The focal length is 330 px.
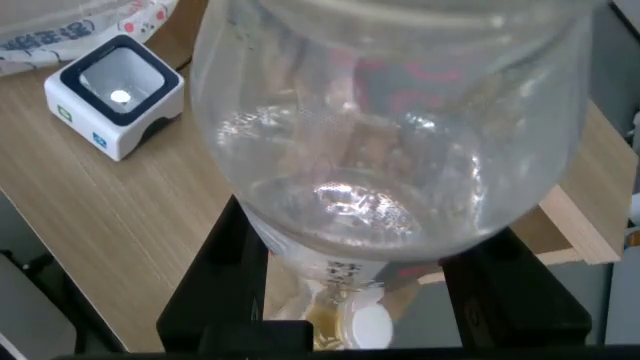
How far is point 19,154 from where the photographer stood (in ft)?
1.11

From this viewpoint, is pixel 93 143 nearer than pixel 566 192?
No

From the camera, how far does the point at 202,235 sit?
38.8 cm

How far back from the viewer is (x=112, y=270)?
0.34 meters

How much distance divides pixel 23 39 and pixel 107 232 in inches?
9.63

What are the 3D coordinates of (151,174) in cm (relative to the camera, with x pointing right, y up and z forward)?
(-19.8, 0.3, 38.9)

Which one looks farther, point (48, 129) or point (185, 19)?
point (185, 19)

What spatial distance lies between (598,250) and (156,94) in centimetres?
46.7

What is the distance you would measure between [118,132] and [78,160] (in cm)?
7.0

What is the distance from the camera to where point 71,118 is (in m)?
0.35

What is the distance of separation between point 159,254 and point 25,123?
201mm

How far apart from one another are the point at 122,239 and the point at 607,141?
56.0 cm

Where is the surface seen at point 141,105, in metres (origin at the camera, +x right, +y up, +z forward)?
(-0.191, 0.077, 0.353)

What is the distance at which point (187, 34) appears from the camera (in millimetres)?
482

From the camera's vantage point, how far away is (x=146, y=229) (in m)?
0.36

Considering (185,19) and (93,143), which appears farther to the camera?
(185,19)

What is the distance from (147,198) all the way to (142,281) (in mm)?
93

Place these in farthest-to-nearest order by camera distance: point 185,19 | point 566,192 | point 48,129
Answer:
point 185,19 → point 48,129 → point 566,192

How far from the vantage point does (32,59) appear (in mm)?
339

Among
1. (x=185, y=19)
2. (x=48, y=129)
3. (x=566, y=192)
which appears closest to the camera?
(x=566, y=192)

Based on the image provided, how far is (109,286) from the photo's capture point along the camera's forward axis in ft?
1.09

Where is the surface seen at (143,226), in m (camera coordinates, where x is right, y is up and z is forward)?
(-0.195, -0.055, 0.365)

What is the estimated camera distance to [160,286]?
0.35 m
